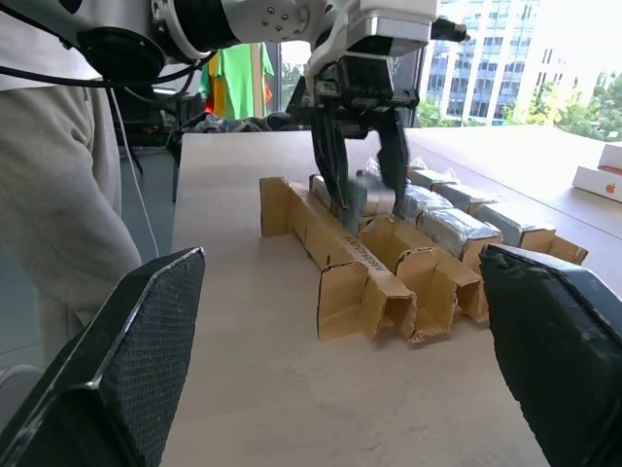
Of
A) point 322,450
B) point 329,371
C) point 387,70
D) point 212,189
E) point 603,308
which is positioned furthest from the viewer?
point 212,189

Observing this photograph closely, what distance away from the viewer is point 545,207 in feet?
1.360

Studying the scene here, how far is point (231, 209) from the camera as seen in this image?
378mm

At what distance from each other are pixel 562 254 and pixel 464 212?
6.6 centimetres

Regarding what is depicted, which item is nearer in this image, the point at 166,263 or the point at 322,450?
the point at 166,263

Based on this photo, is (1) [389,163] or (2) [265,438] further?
(1) [389,163]

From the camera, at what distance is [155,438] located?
0.068 meters

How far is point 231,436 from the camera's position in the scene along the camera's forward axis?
6.26 inches

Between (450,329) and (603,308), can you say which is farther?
(450,329)

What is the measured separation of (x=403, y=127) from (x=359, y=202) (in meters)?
0.076

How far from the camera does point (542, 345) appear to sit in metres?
0.071

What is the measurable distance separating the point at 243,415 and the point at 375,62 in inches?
9.01

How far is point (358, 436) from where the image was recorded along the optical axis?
16.2cm

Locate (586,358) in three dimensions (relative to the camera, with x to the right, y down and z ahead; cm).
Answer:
(4.4, 2.0, 6.0)

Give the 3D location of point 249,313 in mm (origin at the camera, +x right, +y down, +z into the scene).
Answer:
(-35, 49, 233)

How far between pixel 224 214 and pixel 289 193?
8.3 centimetres

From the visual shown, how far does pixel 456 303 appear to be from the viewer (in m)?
0.210

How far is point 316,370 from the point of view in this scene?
0.195 m

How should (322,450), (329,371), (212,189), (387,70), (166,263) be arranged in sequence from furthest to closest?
1. (212,189)
2. (387,70)
3. (329,371)
4. (322,450)
5. (166,263)

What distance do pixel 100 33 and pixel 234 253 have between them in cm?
19.5

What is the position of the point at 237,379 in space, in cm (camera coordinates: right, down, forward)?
(-3.4, 7.2, 18.7)

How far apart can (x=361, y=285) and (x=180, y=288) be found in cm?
14.3

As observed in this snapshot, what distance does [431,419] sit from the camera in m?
0.170
